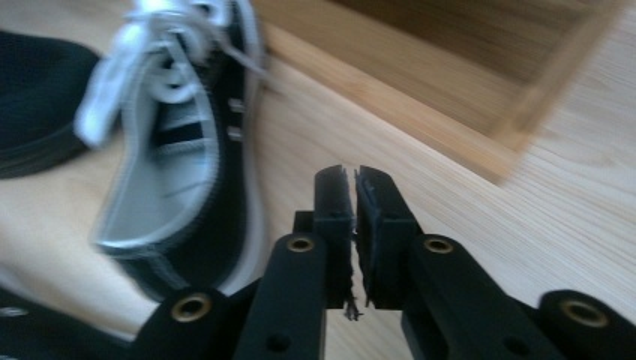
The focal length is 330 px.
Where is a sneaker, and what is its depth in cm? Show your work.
Position in the image: (47, 63)
Edges: (48, 38), (48, 167)
Span in pixels = 167 - 38 = 129 px
True span: about 9.4 cm
Distance from the camera = focal length * true span / span in pixels = 330 * 9.4 / 129 = 24.0 cm
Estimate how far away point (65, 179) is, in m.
0.226
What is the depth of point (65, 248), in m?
0.200
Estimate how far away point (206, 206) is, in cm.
15.4
